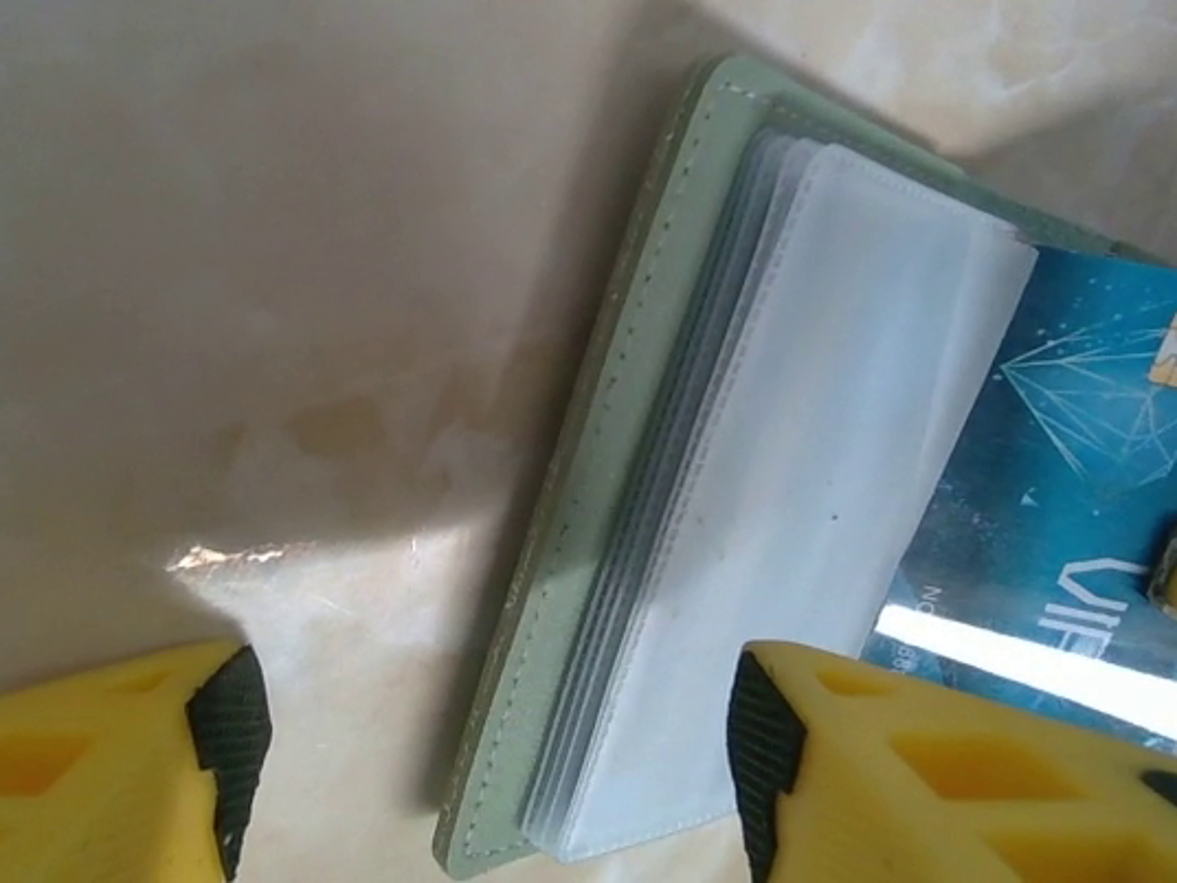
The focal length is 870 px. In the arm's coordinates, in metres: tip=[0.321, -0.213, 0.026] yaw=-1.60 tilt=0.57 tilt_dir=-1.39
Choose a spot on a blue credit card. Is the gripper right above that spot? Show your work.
Blue credit card: pixel (1083, 466)
Spot straight below the gripper: (436, 617)
Error right in the picture ≈ 0.092 m
Error up in the picture ≈ 0.009 m
Picture right, in the arm's axes = (cos(yaw), sin(yaw)) = (cos(-1.60), sin(-1.60)) = (-0.029, -1.000)
Picture up, in the arm's axes = (-sin(yaw), cos(yaw)) = (1.000, -0.029)
Move = error right × picture right + error up × picture up = 0.092 × (-0.029, -1.000) + 0.009 × (1.000, -0.029) = (0.006, -0.092) m
New position = tip + move = (0.321, -0.213) + (0.006, -0.092) = (0.327, -0.305) m
Distance to move = √(0.006² + (-0.092)²) = 0.092 m
Lined up (within 0.02 m)? 0.092 ≥ 0.02, so no
